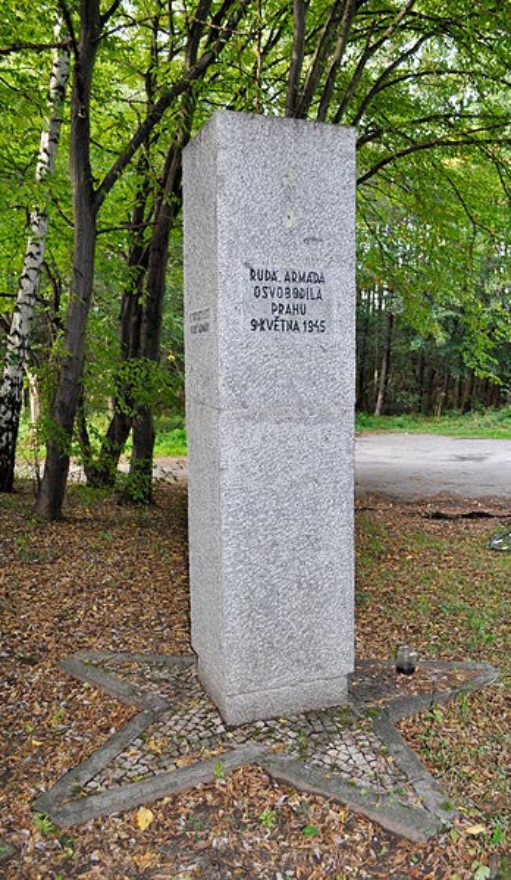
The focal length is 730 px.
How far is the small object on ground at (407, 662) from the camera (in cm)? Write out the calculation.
Endpoints: (406, 645), (406, 675)
True size ~ 17.6 cm
Size in pixels = 675 - 645 = 30 px
Distance from the camera = focal length * true size / size in pixels = 730 * 17.6 / 30 = 428.3 cm
